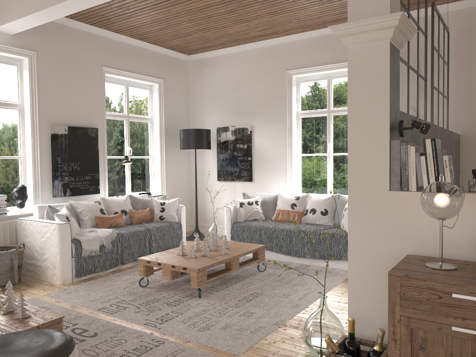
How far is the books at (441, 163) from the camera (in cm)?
216.2
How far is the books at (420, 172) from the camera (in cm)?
220.2
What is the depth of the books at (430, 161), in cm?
219.7
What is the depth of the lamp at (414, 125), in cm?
240.1
